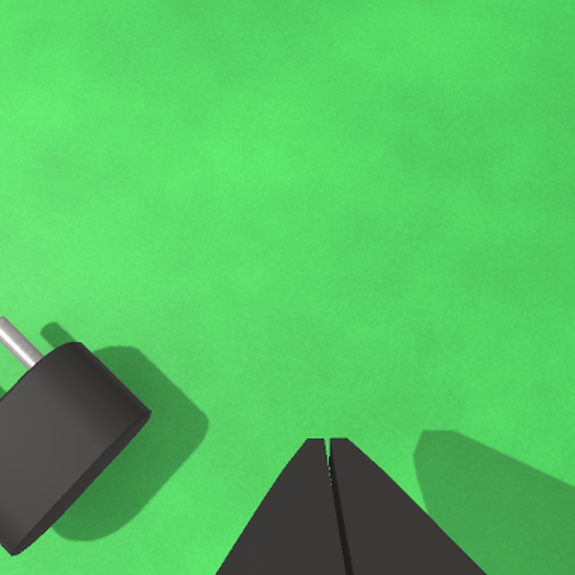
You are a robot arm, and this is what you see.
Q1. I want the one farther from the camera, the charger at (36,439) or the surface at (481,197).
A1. the surface at (481,197)

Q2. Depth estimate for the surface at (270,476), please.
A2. 5.6 inches

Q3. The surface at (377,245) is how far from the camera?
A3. 5.9 inches

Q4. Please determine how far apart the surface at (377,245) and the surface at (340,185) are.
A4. 0.7 inches

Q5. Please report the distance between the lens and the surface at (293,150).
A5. 6.0 inches

